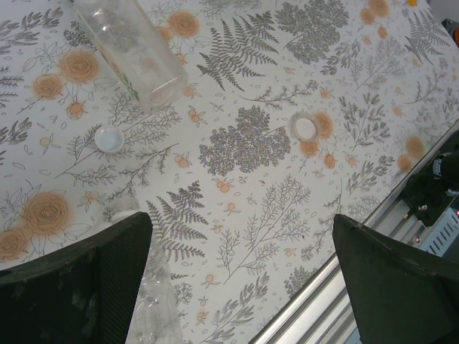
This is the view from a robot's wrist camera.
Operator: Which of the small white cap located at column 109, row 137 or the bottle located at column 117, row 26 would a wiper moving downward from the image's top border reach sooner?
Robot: The bottle
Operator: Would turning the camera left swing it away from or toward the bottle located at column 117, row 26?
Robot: Toward
